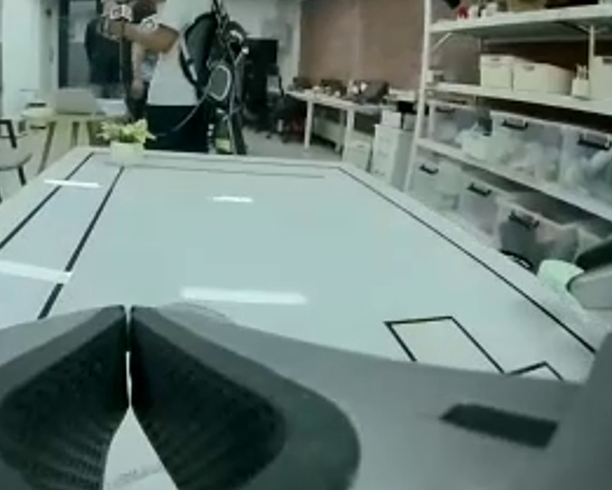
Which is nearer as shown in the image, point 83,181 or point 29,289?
point 29,289

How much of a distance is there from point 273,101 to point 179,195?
570.8 centimetres

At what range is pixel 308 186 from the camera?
610mm

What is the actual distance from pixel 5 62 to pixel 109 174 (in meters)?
4.579

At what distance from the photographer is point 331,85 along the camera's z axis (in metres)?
5.303

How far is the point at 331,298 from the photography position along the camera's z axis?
1.065ft

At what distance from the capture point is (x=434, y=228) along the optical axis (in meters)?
0.520

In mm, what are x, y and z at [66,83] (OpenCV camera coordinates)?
(-3288, -2266, 3904)

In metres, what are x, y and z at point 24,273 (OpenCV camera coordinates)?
(-0.215, 0.037, 0.229)

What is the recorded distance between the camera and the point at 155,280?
28.3cm

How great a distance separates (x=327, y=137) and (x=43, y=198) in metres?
5.684

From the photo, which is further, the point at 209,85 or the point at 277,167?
the point at 209,85

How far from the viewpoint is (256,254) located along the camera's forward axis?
36.6 centimetres

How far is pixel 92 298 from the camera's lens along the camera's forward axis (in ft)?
0.773

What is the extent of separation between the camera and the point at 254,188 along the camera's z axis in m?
0.551

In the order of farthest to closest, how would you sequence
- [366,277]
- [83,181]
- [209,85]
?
[209,85] > [83,181] > [366,277]

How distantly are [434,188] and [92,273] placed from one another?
283.8 centimetres

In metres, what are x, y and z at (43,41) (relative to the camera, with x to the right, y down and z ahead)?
(-3.504, -2.833, 3.453)

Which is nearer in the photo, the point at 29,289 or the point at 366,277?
the point at 29,289

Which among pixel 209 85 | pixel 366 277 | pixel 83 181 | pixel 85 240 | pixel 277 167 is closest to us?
pixel 85 240

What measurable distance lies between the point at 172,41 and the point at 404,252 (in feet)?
4.276

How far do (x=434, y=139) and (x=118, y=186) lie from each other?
2.783 metres

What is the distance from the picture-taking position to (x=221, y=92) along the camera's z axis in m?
1.389
